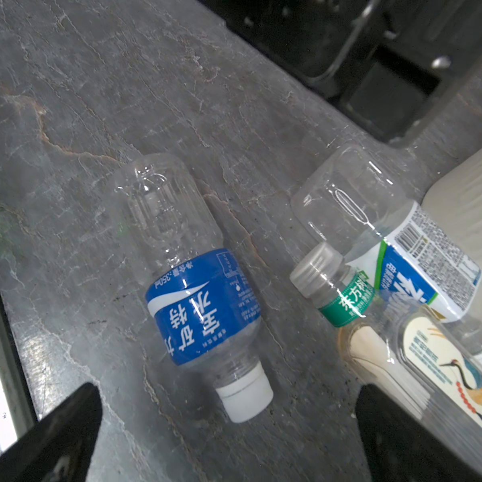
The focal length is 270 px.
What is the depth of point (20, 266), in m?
0.191
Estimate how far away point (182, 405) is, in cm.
18.4
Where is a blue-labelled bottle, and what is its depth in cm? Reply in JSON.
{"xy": [201, 298], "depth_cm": 14.8}
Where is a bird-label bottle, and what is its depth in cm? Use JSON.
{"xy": [399, 348], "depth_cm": 17.2}
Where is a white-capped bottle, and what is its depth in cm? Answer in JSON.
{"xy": [350, 208], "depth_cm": 20.3}
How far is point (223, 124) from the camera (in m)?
0.275
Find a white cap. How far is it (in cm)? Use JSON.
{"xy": [246, 395], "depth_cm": 15.3}
